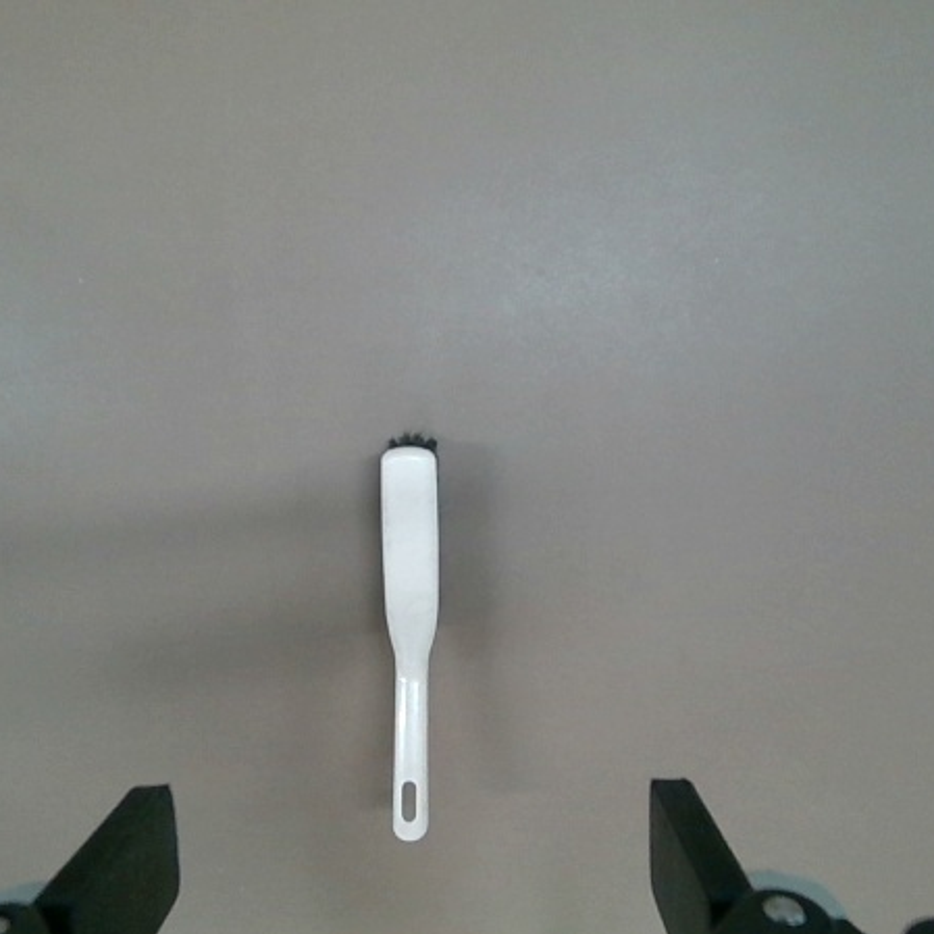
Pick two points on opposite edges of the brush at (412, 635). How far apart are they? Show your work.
Physical span ≈ 27.9 cm
Edge pixels: (407, 443), (418, 840)
Apparent span = √((418 - 407)² + (840 - 443)²) = 397 px
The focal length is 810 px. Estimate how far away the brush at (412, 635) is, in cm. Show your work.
Distance = focal length · physical span / apparent span = 810 · 27.9 / 397 = 56.9 cm
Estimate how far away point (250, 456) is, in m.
0.602
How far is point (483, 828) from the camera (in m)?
0.652
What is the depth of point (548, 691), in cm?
63.2
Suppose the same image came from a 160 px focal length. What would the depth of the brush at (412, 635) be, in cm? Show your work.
Distance = focal length · physical span / apparent span = 160 · 27.9 / 397 = 11.2 cm
